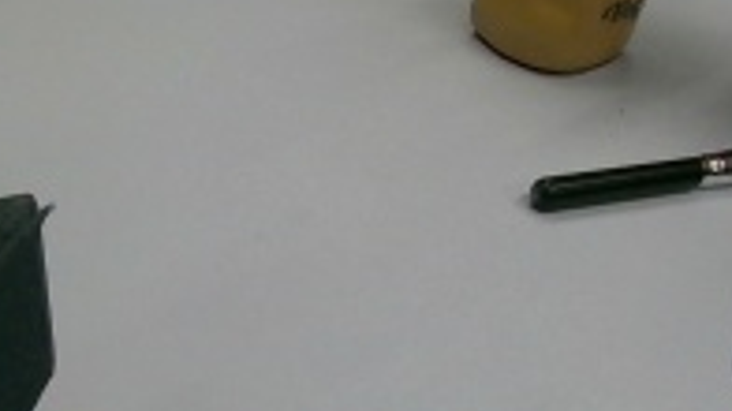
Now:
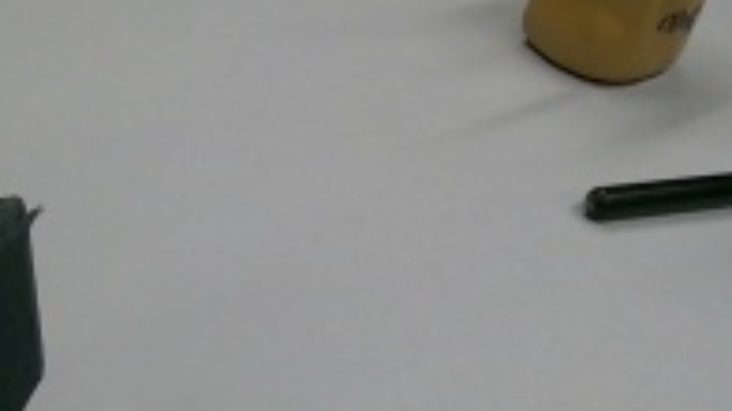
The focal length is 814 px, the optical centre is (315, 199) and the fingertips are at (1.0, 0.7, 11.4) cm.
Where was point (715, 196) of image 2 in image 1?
[658, 183]
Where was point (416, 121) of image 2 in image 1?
[365, 116]
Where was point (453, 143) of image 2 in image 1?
[402, 137]
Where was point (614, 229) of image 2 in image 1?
[559, 219]
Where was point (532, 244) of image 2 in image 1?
[483, 237]
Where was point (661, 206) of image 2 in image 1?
[606, 194]
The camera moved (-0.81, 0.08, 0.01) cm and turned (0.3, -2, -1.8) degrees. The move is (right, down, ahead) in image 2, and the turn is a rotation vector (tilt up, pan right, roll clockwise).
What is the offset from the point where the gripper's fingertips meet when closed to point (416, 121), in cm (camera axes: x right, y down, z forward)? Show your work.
Match in image 1: (365, 116)
Lens distortion: small
Corrected for the turn = (365, 116) rotated by (-0.3, 2, 1.8) degrees = (396, 122)
Shift in x = 396 - 416 = -20 px
Pixels from centre = 396 - 315 = 81 px
Depth = (focal length · move right - pixels from centre · move ahead) / shift = (814 · (-0.81) - 81 · 0.01) / (-20) = (-659.34 - 0.81) / (-20) = -660.15 / (-20) = 33.0 cm
Right of the camera = (x - centre x) · depth / focal length = (416 - 315) · 33.0 / 814 = 4.1 cm
Down from the camera = (y - centre y) · depth / focal length = (121 - 199) · 33.0 / 814 = -3.2 cm
Offset = (right, down, depth) - fingertips = (4.1, -3.2, 33.0) - (1.0, 0.7, 11.4) = (3.1, -3.9, 21.6) cm
Is that point where the fingertips would close? no
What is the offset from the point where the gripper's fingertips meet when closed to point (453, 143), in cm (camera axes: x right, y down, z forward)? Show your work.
Match in image 1: (402, 137)
Lens distortion: small
Corrected for the turn = (402, 137) rotated by (-0.3, 2, 1.8) degrees = (433, 144)
Shift in x = 433 - 453 = -20 px
Pixels from centre = 433 - 315 = 118 px
Depth = (focal length · move right - pixels from centre · move ahead) / shift = (814 · (-0.81) - 118 · 0.01) / (-20) = (-659.34 - 1.18) / (-20) = -660.52 / (-20) = 33.0 cm
Right of the camera = (x - centre x) · depth / focal length = (453 - 315) · 33.0 / 814 = 5.6 cm
Down from the camera = (y - centre y) · depth / focal length = (143 - 199) · 33.0 / 814 = -2.3 cm
Offset = (right, down, depth) - fingertips = (5.6, -2.3, 33.0) - (1.0, 0.7, 11.4) = (4.6, -3.0, 21.6) cm
Is that point where the fingertips would close? no
